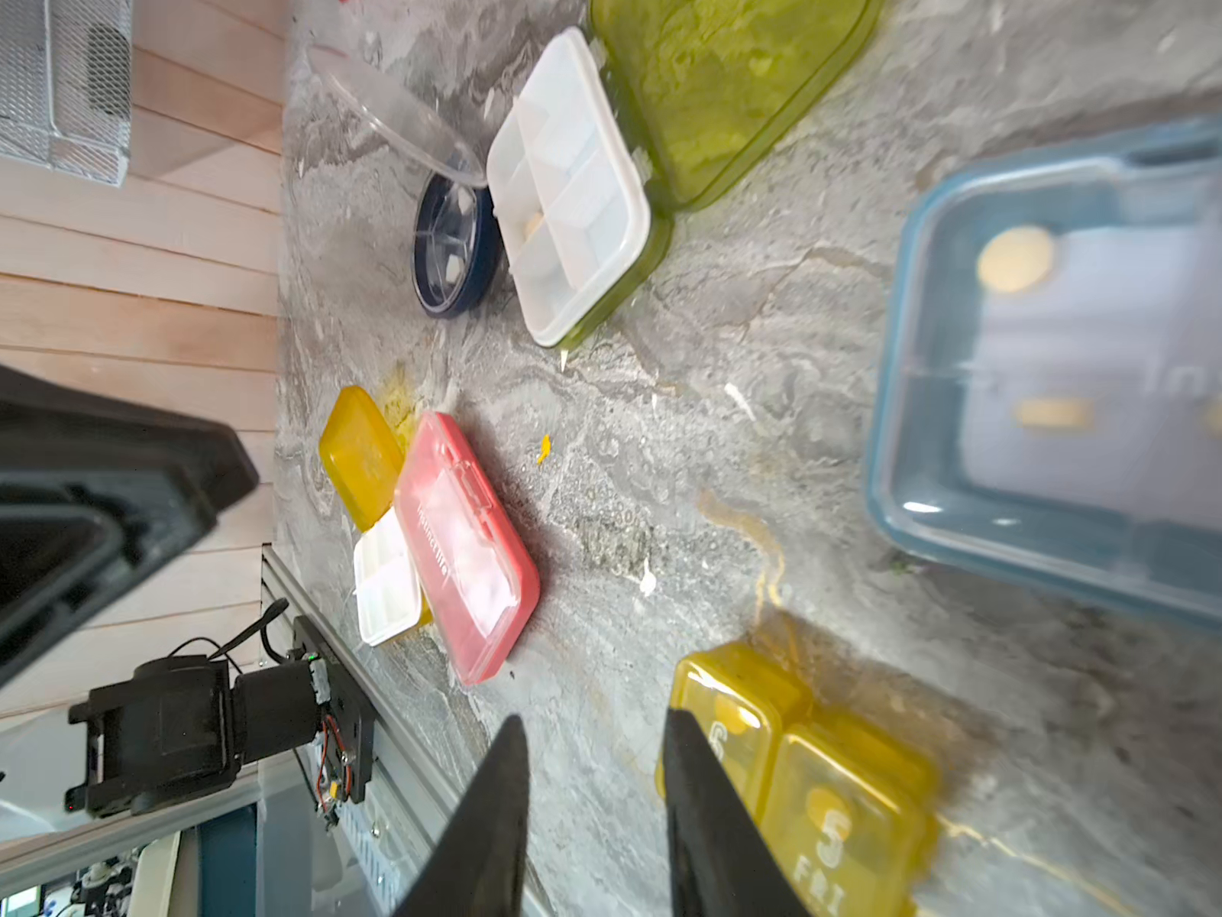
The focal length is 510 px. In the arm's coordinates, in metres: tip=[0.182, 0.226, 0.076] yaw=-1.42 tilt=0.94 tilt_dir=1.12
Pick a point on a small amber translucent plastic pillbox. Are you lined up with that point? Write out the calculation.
Small amber translucent plastic pillbox: at (835, 794)
Spot straight below the gripper: (757, 669)
Error right in the picture ≈ 0.023 m
Error up in the picture ≈ -0.017 m
Picture right, in the arm's axes = (cos(yaw), sin(yaw)) = (cos(-1.42), sin(-1.42)) = (0.150, -0.989)
Picture up, in the arm's axes = (-sin(yaw), cos(yaw)) = (0.989, 0.150)
Move = error right * picture right + error up * picture up = 0.023 * (0.150, -0.989) + (-0.017) * (0.989, 0.150) = (-0.013, -0.025) m
New position = tip + move = (0.182, 0.226) + (-0.013, -0.025) = (0.169, 0.201) m
Distance to move = sqrt((-0.013)^2 + (-0.025)^2) = 0.028 m
Lined up (within 0.02 m)? 0.028 >= 0.02, so no
